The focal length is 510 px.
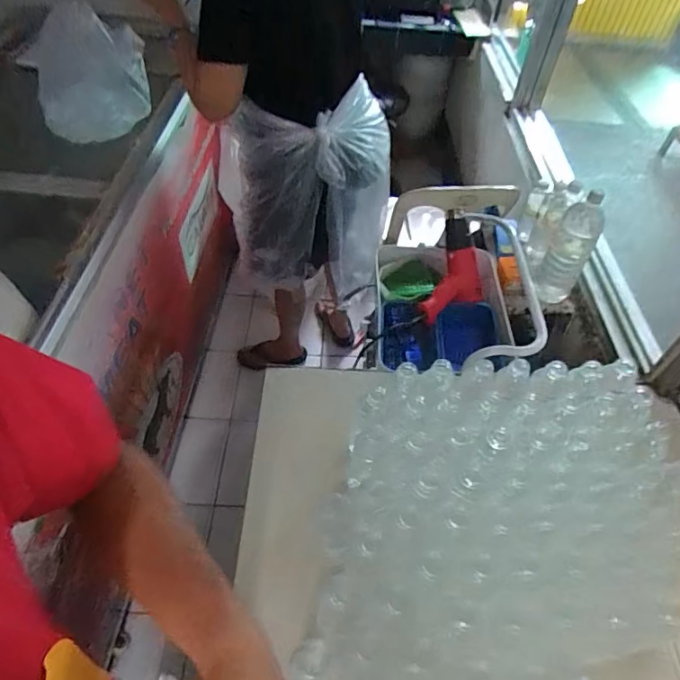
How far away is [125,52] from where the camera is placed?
1.26 m

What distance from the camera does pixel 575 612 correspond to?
0.55m

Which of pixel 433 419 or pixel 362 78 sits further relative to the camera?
pixel 362 78

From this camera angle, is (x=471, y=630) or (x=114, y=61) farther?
(x=114, y=61)

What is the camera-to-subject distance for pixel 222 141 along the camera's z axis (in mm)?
1681

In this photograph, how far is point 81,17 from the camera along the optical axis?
4.161ft

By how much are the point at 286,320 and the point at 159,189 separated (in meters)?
0.55

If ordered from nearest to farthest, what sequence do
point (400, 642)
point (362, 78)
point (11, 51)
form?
point (400, 642)
point (362, 78)
point (11, 51)

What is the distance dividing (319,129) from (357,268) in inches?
25.42

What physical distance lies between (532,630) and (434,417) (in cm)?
26.8

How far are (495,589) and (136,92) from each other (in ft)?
4.38

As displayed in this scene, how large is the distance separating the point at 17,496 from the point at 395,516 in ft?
1.34

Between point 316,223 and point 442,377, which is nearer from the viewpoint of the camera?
point 442,377

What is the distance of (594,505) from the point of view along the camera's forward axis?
0.63 m

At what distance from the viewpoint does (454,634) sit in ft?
1.73

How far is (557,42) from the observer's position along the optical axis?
1.94 m

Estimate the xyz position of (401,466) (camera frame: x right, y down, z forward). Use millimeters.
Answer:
(78, 161, 645)

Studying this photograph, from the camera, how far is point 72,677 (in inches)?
12.58

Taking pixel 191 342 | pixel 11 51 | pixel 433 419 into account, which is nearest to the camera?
pixel 433 419

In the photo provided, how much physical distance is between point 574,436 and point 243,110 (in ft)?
3.19

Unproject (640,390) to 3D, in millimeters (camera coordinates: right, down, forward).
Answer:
(452, 76, 761)

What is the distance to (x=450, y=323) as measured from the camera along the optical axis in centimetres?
115.5

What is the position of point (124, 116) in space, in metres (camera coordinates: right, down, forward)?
(-0.563, -0.584, 1.324)
